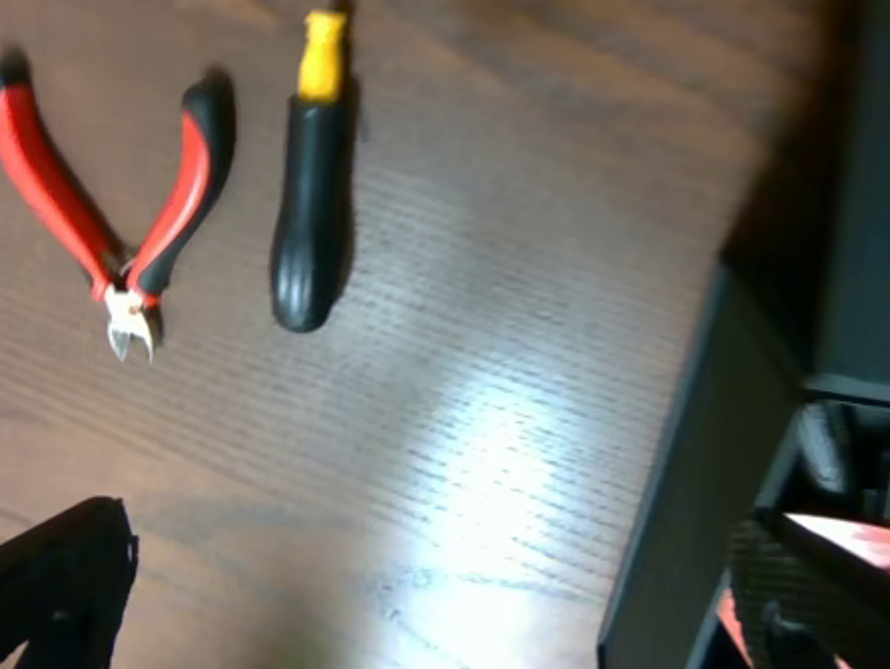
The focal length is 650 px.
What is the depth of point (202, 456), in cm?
27.4
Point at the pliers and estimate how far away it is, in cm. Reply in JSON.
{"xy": [130, 282], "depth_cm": 23.1}
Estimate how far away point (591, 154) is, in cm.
19.8
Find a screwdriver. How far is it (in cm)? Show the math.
Location: (312, 232)
Edge pixels: (287, 137), (347, 144)
Size in the image = √((347 - 287)² + (144 - 137)²) = 60 px
True size ≈ 1.9 cm
Distance = focal length × true size / size in the image = 650 × 1.9 / 60 = 20.6 cm
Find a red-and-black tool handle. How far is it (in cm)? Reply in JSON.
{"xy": [210, 96], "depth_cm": 20.1}
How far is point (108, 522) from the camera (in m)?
0.089
